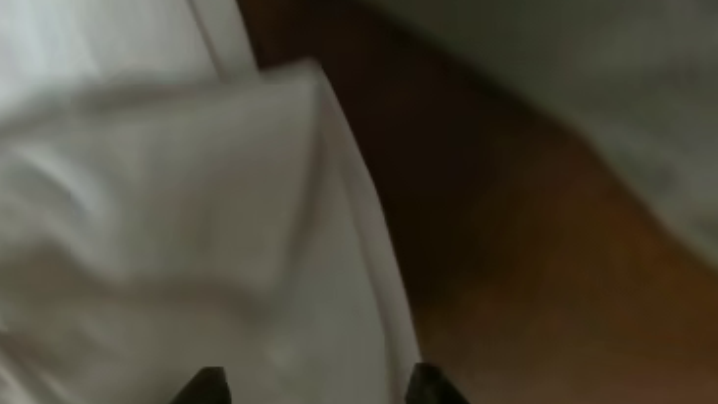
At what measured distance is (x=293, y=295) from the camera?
0.442 feet

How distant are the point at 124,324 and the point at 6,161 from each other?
0.046 m

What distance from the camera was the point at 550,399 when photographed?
5.28 inches

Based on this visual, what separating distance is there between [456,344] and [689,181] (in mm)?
56

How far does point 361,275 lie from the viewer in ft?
0.440

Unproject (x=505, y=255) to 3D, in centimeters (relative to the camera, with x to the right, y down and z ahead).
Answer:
(3.0, 1.1, 13.4)

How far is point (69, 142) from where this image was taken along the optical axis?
5.40 inches

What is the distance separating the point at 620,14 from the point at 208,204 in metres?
0.092

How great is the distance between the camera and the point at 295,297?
13.5cm

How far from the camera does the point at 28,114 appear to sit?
0.454 ft

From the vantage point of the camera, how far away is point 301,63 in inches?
5.35

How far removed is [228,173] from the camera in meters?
0.135

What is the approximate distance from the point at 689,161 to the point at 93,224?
12.4 cm

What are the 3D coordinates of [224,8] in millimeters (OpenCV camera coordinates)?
(-30, -42, 136)

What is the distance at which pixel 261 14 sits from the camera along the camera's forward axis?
0.446ft

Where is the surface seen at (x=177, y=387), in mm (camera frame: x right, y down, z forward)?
(-40, 40, 137)

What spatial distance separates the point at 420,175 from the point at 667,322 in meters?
0.058

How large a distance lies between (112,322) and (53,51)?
2.45 inches
